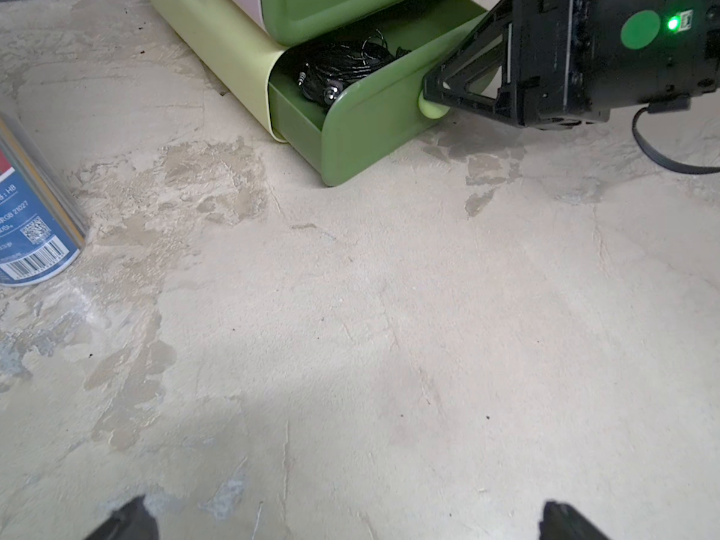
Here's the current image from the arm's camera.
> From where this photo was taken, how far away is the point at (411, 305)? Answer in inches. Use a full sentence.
Looking through the camera, the point at (411, 305) is about 10.2 inches away.
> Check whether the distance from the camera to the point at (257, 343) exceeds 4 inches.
Yes.
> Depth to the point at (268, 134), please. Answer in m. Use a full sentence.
The point at (268, 134) appears at a camera distance of 0.324 meters.
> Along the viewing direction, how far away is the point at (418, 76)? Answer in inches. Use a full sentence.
Measured from the camera, the point at (418, 76) is 11.2 inches away.
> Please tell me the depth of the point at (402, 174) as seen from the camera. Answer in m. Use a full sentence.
The distance between the lens and the point at (402, 174) is 0.316 meters.
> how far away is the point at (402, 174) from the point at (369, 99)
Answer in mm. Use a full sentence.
The vector from the point at (369, 99) to the point at (402, 174) has a length of 68 millimeters.
